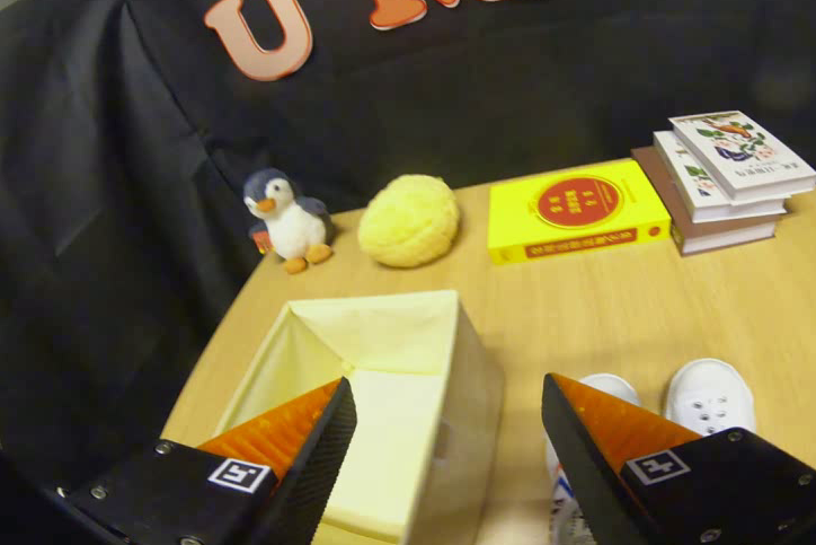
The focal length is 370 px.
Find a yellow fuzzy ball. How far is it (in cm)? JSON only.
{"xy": [409, 220], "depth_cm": 54.1}
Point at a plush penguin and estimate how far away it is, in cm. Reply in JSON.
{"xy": [287, 220], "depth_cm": 67.1}
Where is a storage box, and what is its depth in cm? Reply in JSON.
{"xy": [387, 427], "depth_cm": 35.3}
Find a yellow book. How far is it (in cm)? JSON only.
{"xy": [576, 210], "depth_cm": 53.2}
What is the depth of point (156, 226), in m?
0.86
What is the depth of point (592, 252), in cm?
50.1
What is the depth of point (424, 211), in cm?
54.7
